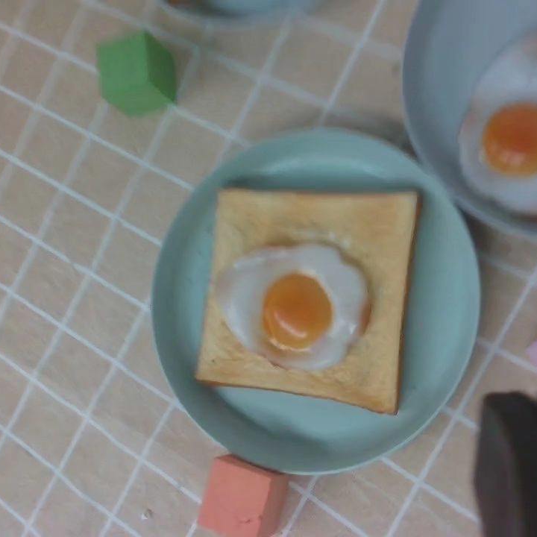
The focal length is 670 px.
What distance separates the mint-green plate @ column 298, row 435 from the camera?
38.2 cm

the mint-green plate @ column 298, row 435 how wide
18.8 cm

